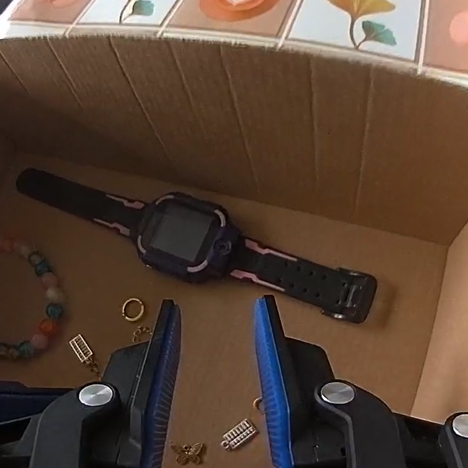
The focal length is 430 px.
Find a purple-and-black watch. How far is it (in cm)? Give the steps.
Location: (182, 237)
Endpoints: (182, 279), (207, 201)
Apparent size = √((207 − 182)² + (279 − 201)²) = 82 px
True size ≈ 4.2 cm
Distance from the camera = focal length × true size ÷ apparent size = 430 × 4.2 ÷ 82 = 22.0 cm
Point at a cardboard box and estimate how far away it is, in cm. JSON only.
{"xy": [376, 168], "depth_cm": 16.3}
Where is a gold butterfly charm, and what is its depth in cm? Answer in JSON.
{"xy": [186, 453], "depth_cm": 18.3}
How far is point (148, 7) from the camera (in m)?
0.334
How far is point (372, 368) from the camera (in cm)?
18.2
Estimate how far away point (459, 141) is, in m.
0.127
